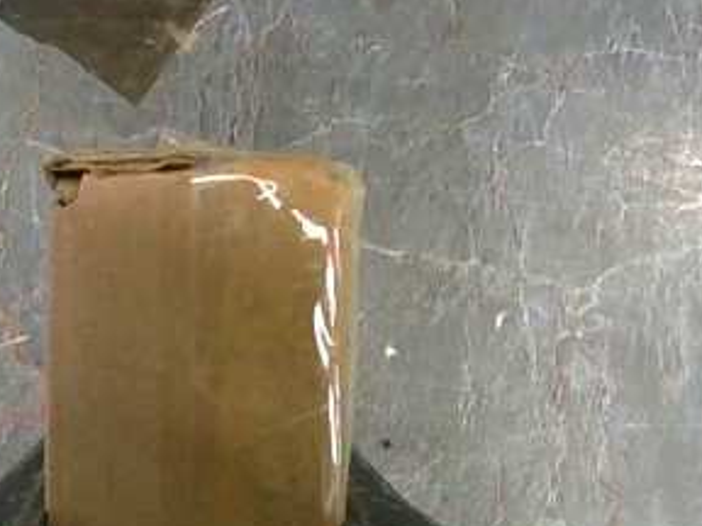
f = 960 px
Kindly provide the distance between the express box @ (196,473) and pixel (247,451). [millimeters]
6 mm
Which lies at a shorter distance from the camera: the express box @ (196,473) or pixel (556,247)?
the express box @ (196,473)
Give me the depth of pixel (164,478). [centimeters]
9.8 cm
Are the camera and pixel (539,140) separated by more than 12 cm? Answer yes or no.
yes
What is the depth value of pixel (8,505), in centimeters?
10.3 cm
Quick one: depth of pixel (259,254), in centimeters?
10.1 cm
